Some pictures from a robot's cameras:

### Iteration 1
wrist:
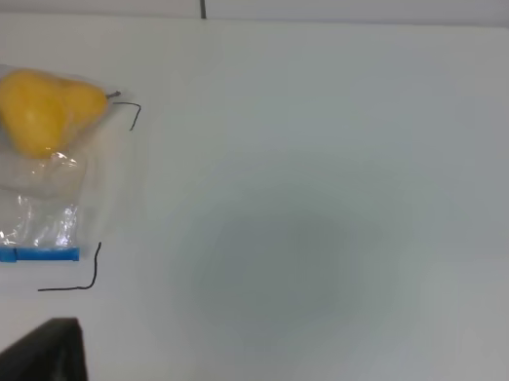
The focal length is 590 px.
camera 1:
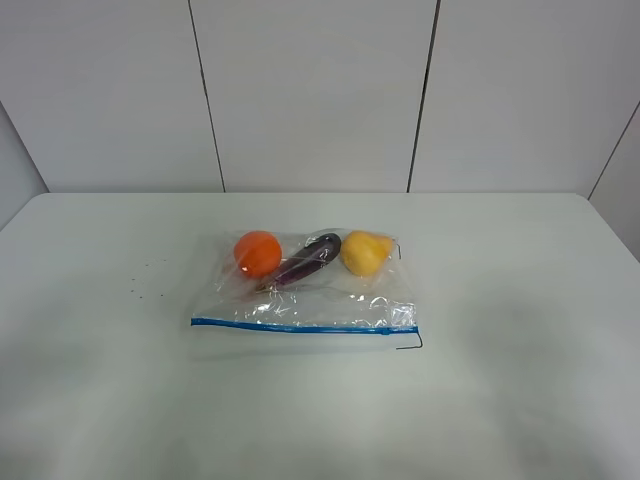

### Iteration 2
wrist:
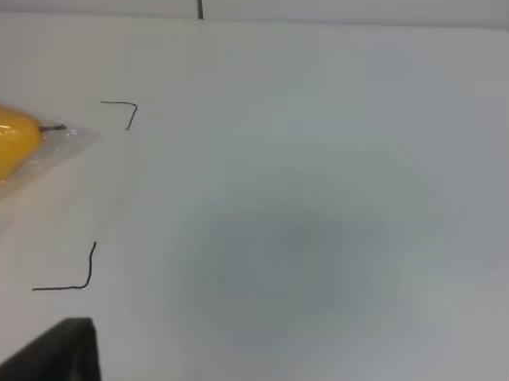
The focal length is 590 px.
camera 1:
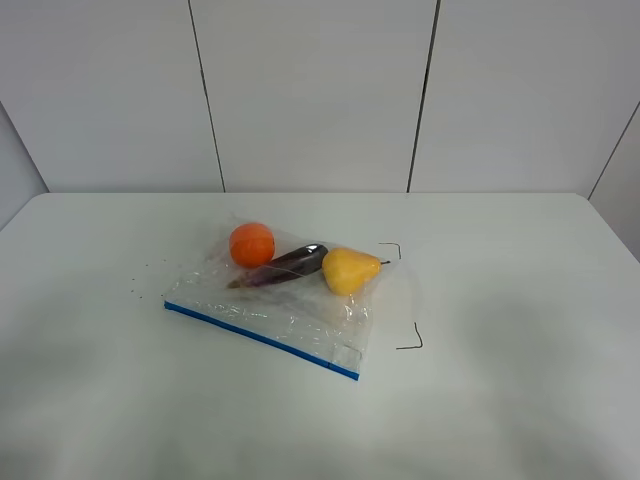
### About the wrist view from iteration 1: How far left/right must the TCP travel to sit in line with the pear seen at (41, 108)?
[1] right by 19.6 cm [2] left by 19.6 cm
2

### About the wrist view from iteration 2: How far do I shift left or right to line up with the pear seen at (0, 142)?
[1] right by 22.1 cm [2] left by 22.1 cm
2

